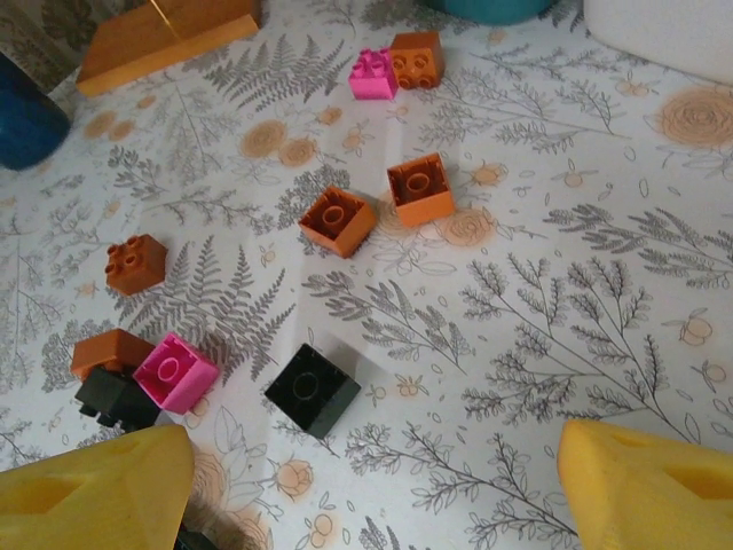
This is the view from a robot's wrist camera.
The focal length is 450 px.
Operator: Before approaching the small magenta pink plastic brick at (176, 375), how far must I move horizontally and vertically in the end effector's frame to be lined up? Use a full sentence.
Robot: It's 10.4 centimeters left and 7.9 centimeters down in the gripper's frame.
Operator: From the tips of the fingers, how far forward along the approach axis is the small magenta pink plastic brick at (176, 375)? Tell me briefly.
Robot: 12.5 centimeters ahead.
